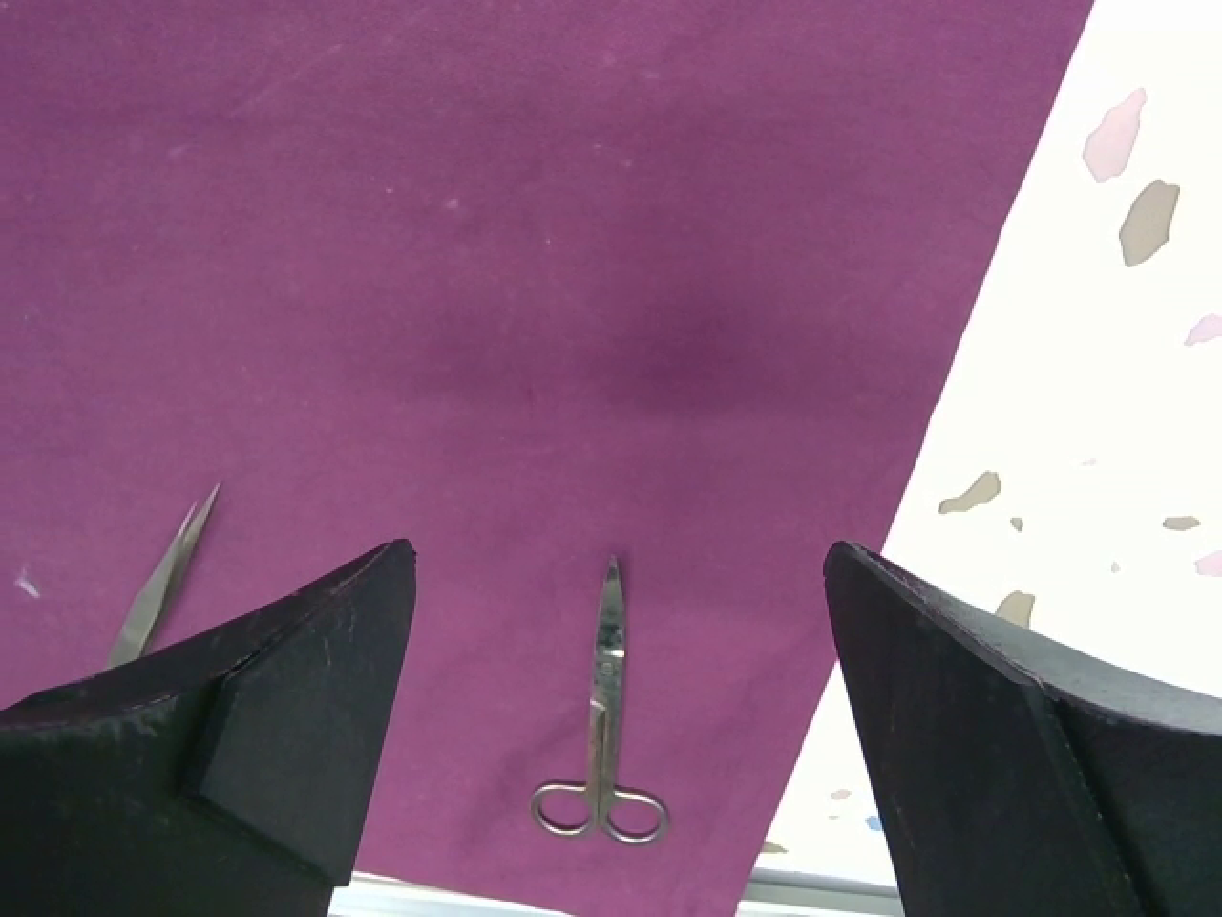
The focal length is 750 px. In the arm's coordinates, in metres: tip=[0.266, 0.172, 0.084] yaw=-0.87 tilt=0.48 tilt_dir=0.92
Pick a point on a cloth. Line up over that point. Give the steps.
Cloth: at (527, 287)
Where the gripper would land: (650, 432)
Gap right in the picture ≈ -0.033 m
Gap up in the picture ≈ 0.041 m
Picture right, in the arm's axes = (cos(yaw), sin(yaw)) = (cos(-0.87), sin(-0.87)) = (0.645, -0.764)
Picture up, in the arm's axes = (-sin(yaw), cos(yaw)) = (0.764, 0.645)
Move = gap right × picture right + gap up × picture up = -0.033 × (0.645, -0.764) + 0.041 × (0.764, 0.645) = (0.010, 0.052) m
Target = tip + move = (0.266, 0.172) + (0.010, 0.052) = (0.276, 0.224) m
Length of the move = √(0.010² + 0.052²) = 0.053 m
Lined up before moving (within 0.02 m)? 0.053 ≥ 0.02, so no
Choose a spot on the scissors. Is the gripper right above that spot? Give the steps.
Scissors: at (600, 793)
Where the gripper would land: (650, 432)
Gap right in the picture ≈ -0.018 m
Gap up in the picture ≈ -0.148 m
Picture right, in the arm's axes = (cos(yaw), sin(yaw)) = (cos(-0.87), sin(-0.87)) = (0.645, -0.764)
Picture up, in the arm's axes = (-sin(yaw), cos(yaw)) = (0.764, 0.645)
Move = gap right × picture right + gap up × picture up = -0.018 × (0.645, -0.764) + (-0.148) × (0.764, 0.645) = (-0.125, -0.082) m
Target = tip + move = (0.266, 0.172) + (-0.125, -0.082) = (0.141, 0.090) m
Length of the move = √((-0.125)² + (-0.082)²) = 0.149 m
Lined up (within 0.02 m)? 0.149 ≥ 0.02, so no
